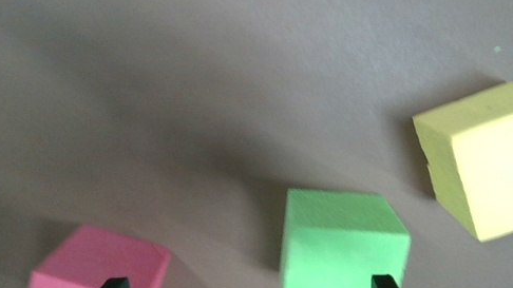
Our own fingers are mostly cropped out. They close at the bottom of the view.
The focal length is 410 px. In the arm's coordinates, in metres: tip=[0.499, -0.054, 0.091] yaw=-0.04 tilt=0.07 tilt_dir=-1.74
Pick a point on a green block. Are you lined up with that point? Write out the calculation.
Green block: at (345, 238)
Going straight down, the gripper lands at: (261, 198)
Error right in the picture ~ 0.043 m
Error up in the picture ~ 0.003 m
Picture right, in the arm's axes = (cos(yaw), sin(yaw)) = (cos(-0.04), sin(-0.04)) = (0.999, -0.040)
Picture up, in the arm's axes = (-sin(yaw), cos(yaw)) = (0.040, 0.999)
Move = error right * picture right + error up * picture up = 0.043 * (0.999, -0.040) + 0.003 * (0.040, 0.999) = (0.043, 0.001) m
New position = tip + move = (0.499, -0.054) + (0.043, 0.001) = (0.542, -0.053) m
Length of the move = sqrt(0.043**2 + 0.001**2) = 0.043 m
Lined up (within 0.02 m)? 0.043 >= 0.02, so no
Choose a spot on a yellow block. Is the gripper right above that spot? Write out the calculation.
Yellow block: at (507, 152)
Going straight down, the gripper lands at: (261, 198)
Error right in the picture ~ 0.120 m
Error up in the picture ~ 0.043 m
Picture right, in the arm's axes = (cos(yaw), sin(yaw)) = (cos(-0.04), sin(-0.04)) = (0.999, -0.040)
Picture up, in the arm's axes = (-sin(yaw), cos(yaw)) = (0.040, 0.999)
Move = error right * picture right + error up * picture up = 0.120 * (0.999, -0.040) + 0.043 * (0.040, 0.999) = (0.122, 0.038) m
New position = tip + move = (0.499, -0.054) + (0.122, 0.038) = (0.621, -0.016) m
Length of the move = sqrt(0.122**2 + 0.038**2) = 0.128 m
Lined up (within 0.02 m)? 0.128 >= 0.02, so no
